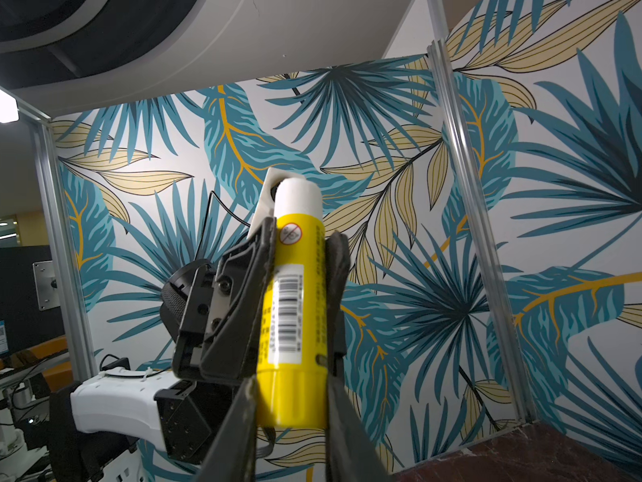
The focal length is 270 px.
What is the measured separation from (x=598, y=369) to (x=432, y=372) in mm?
304

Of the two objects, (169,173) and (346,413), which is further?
(169,173)

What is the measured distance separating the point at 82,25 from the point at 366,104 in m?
1.807

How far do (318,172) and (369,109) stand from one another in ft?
0.682

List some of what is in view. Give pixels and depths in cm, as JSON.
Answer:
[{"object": "barcode label", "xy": [286, 312], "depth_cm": 9.2}]

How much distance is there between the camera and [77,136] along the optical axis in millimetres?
564

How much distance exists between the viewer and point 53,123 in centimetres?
55.3

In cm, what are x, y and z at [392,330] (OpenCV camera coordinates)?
(17.8, 21.3, 72.4)

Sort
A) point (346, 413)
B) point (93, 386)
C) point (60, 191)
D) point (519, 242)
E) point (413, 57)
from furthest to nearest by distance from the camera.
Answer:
point (413, 57) → point (519, 242) → point (60, 191) → point (93, 386) → point (346, 413)

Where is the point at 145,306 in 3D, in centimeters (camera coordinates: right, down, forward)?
(-41.2, 14.3, 59.2)

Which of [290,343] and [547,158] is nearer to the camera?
[290,343]

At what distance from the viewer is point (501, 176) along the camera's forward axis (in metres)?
0.699

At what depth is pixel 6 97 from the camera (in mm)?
423

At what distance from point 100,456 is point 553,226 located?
0.860m

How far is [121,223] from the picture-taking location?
583 millimetres

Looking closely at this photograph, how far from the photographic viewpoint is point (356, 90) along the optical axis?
71.3cm

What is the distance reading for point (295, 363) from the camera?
0.085 m

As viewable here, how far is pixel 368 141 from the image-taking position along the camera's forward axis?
718 millimetres
